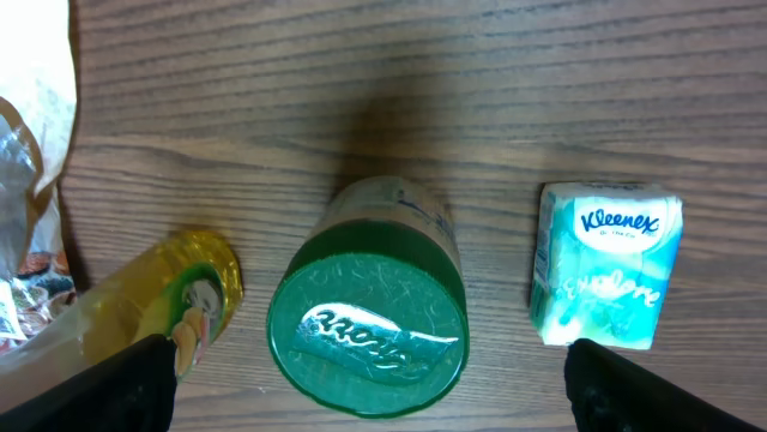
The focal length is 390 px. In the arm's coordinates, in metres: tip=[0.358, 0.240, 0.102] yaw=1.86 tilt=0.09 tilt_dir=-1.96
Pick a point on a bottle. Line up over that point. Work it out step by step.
Bottle: pixel (171, 295)
Spot straight below the gripper: (383, 316)
Gap right in the picture ≈ -0.094 m
Gap up in the picture ≈ -0.027 m, ignoring height (the point only appears above the landing spot because of the viewpoint)
Picture right, in the arm's axes = (cos(yaw), sin(yaw)) = (cos(1.86), sin(1.86)) = (-0.285, 0.958)
Picture up, in the arm's axes = (-sin(yaw), cos(yaw)) = (-0.958, -0.285)
Move = gap right × picture right + gap up × picture up = -0.094 × (-0.285, 0.958) + (-0.027) × (-0.958, -0.285) = (0.053, -0.082) m
Target = tip + move = (0.358, 0.240) + (0.053, -0.082) = (0.411, 0.158) m
Length of the move = √(0.053² + (-0.082)²) = 0.098 m
Lined up before moving (within 0.02 m)? 0.098 ≥ 0.02, so no
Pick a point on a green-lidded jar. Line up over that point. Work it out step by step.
Green-lidded jar: pixel (368, 324)
Spot straight below the gripper: (383, 316)
Gap right in the picture ≈ -0.004 m
Gap up in the picture ≈ -0.004 m
Picture right, in the arm's axes = (cos(yaw), sin(yaw)) = (cos(1.86), sin(1.86)) = (-0.285, 0.958)
Picture up, in the arm's axes = (-sin(yaw), cos(yaw)) = (-0.958, -0.285)
Move = gap right × picture right + gap up × picture up = -0.004 × (-0.285, 0.958) + (-0.004) × (-0.958, -0.285) = (0.005, -0.003) m
Target = tip + move = (0.358, 0.240) + (0.005, -0.003) = (0.363, 0.237) m
Length of the move = √(0.005² + (-0.003)²) = 0.006 m
Lined up before moving (within 0.02 m)? 0.006 < 0.02, so yes
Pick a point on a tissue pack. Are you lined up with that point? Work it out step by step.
Tissue pack: pixel (608, 222)
Spot straight below the gripper: (383, 316)
Gap right in the picture ≈ 0.089 m
Gap up in the picture ≈ 0.006 m
Picture right, in the arm's axes = (cos(yaw), sin(yaw)) = (cos(1.86), sin(1.86)) = (-0.285, 0.958)
Picture up, in the arm's axes = (-sin(yaw), cos(yaw)) = (-0.958, -0.285)
Move = gap right × picture right + gap up × picture up = 0.089 × (-0.285, 0.958) + 0.006 × (-0.958, -0.285) = (-0.031, 0.084) m
Target = tip + move = (0.358, 0.240) + (-0.031, 0.084) = (0.327, 0.324) m
Length of the move = √((-0.031)² + 0.084²) = 0.090 m
Lined up (within 0.02 m)? 0.090 ≥ 0.02, so no
